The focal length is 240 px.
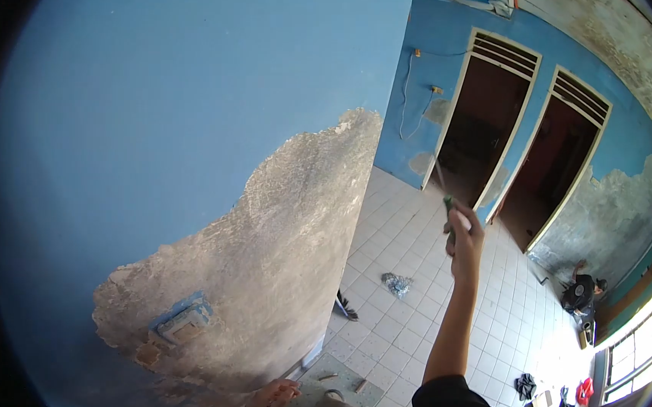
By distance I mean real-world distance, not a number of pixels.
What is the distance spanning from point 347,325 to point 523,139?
2721 millimetres

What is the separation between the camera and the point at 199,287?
0.30m

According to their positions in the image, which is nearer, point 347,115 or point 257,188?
point 257,188

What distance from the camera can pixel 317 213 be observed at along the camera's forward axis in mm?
467

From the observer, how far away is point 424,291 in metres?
1.96

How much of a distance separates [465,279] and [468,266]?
0.073 ft

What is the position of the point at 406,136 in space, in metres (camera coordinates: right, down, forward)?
(1.069, -0.894, 2.923)

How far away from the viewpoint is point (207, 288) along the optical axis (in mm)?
317

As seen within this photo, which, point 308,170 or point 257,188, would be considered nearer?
point 257,188

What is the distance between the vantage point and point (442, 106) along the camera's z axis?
2.58 meters

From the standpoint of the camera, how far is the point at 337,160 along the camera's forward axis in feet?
1.38

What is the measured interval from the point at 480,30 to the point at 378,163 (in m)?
2.43

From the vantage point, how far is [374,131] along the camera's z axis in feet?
1.53

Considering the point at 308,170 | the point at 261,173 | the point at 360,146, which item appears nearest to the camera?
the point at 261,173

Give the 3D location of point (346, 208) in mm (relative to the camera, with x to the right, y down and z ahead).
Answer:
(49, 12, 560)

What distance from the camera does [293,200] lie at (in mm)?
384

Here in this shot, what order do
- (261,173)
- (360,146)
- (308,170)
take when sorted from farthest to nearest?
(360,146), (308,170), (261,173)

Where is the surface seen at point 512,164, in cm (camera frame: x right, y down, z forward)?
(222.9, -46.6, 213.9)

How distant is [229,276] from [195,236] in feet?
0.39

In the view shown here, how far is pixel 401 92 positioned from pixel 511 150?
1636 millimetres

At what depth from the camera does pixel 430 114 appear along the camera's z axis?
2.67 metres

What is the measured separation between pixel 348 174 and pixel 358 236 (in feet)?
6.76

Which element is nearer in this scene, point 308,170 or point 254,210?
point 254,210
